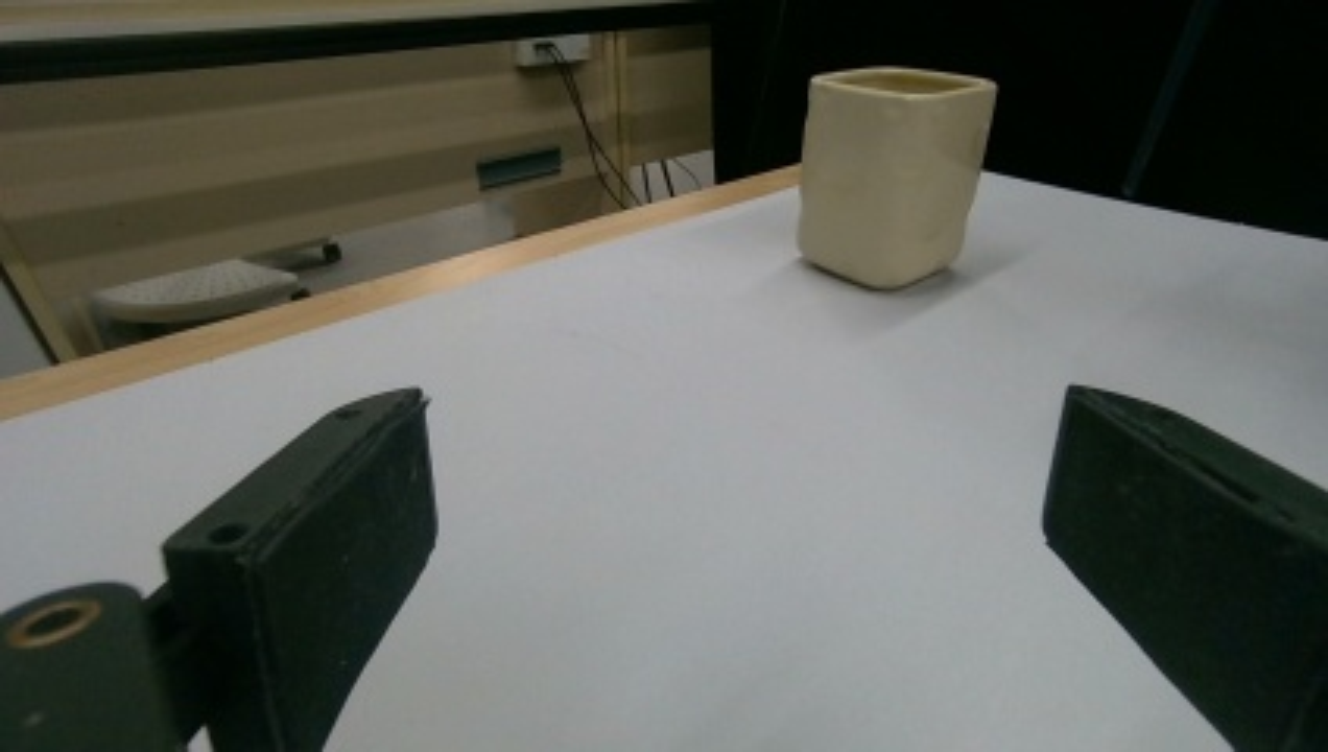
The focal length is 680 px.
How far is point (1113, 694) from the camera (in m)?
0.178
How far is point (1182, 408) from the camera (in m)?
0.288
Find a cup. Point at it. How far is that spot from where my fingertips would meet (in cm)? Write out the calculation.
Where the fingertips would meet: pixel (723, 421), depth ≈ 11.4 cm
Cup: pixel (897, 117), depth ≈ 33.6 cm
Forward = object depth - fingertip depth = 33.6 - 11.4 = 22.2 cm
Right of the fingertips ≈ 10.6 cm
Down from the fingertips ≈ -13.6 cm
Total distance = sqrt(forward^2 + right^2 + down^2) = sqrt(22.2^2 + 10.6^2 + (-13.6)^2) = 28.1 cm
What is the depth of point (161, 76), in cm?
106.8
